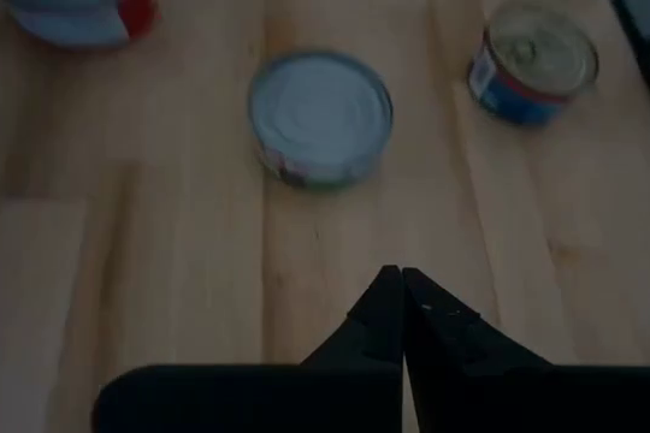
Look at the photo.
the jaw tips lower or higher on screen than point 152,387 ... higher
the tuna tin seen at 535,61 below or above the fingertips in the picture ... above
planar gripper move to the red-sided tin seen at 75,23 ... 18.4 centimeters left, then 8.7 centimeters up
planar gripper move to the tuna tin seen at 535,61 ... 10.3 centimeters right, then 6.7 centimeters up
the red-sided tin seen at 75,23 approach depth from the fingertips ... 15.6 centimeters
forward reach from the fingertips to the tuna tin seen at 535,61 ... 19.4 centimeters
